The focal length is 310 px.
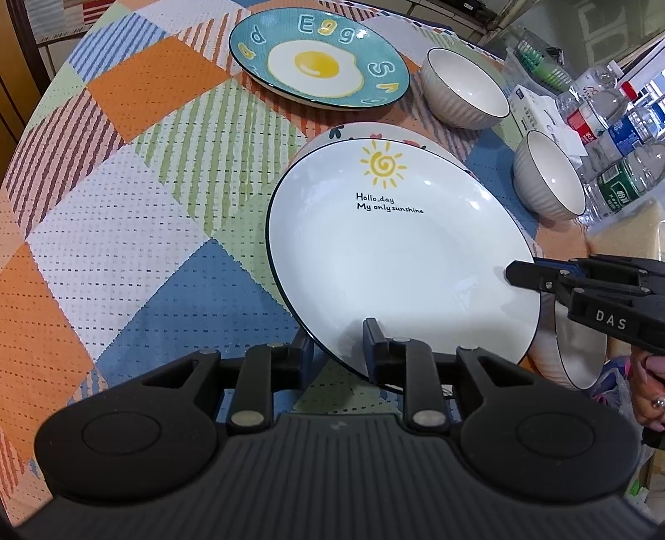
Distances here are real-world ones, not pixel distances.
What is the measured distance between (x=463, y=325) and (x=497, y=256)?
0.225 feet

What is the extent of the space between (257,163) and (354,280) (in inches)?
4.92

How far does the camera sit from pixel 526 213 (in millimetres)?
327

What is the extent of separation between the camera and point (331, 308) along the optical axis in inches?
6.76

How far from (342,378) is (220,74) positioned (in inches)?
11.75

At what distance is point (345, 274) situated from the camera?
0.633 ft

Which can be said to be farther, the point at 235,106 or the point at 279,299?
the point at 235,106

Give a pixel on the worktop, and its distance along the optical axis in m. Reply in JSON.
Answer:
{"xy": [137, 233], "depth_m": 0.188}

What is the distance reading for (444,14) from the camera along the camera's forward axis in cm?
96.4

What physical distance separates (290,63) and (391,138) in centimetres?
14.6

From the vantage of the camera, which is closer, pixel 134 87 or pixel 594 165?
pixel 134 87

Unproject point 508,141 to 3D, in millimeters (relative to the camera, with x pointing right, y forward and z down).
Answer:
(244, 372, -165)

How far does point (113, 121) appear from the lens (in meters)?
0.206

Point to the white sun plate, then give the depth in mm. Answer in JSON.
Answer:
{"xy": [399, 258], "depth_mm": 213}

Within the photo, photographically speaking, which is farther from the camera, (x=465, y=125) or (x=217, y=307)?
(x=465, y=125)

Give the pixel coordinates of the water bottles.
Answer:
(615, 137)

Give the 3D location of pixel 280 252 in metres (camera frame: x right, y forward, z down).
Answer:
(-0.030, 0.165, -0.003)

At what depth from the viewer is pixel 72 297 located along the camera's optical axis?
0.156m

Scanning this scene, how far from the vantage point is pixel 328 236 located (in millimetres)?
200

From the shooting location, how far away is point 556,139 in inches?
13.46
